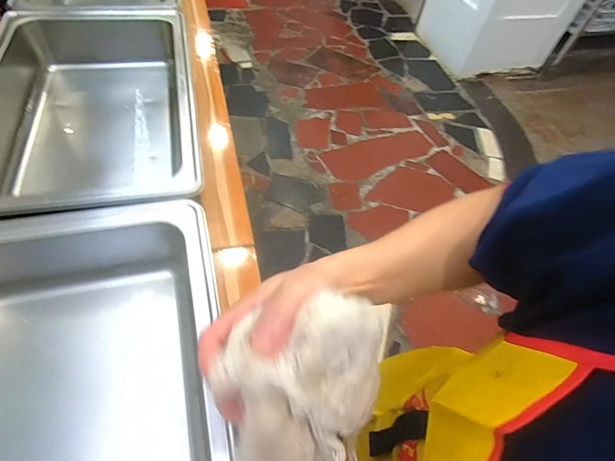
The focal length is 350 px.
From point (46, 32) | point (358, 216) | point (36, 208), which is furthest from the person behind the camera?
point (358, 216)

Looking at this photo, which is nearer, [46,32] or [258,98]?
[46,32]

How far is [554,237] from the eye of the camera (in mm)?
201

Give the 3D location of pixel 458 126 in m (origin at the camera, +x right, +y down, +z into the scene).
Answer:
(0.831, -0.569, 1.995)

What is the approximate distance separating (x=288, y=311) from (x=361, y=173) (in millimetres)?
1694

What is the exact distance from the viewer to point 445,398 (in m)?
0.247

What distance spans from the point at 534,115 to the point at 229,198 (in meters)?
2.127

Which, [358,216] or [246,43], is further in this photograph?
[246,43]

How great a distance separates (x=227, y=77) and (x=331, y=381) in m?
2.188

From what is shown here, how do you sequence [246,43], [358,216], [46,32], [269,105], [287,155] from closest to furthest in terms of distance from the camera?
1. [46,32]
2. [358,216]
3. [287,155]
4. [269,105]
5. [246,43]

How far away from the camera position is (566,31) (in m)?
2.120

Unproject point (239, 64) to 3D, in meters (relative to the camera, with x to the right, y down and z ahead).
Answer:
(-0.415, -1.005, 2.147)

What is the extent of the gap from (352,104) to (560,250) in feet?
6.560

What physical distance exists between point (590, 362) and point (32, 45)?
39.07 inches

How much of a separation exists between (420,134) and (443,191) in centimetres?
38.3

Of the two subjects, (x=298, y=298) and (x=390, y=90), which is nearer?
(x=298, y=298)

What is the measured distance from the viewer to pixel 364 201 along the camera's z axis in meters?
1.640

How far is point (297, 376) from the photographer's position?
0.206 meters

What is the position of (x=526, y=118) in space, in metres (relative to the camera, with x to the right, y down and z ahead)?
(1.255, -0.639, 2.094)

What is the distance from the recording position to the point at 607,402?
157 mm

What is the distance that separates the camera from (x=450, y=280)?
1.057 feet

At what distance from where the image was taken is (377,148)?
1874 millimetres

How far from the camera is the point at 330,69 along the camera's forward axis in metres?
2.220
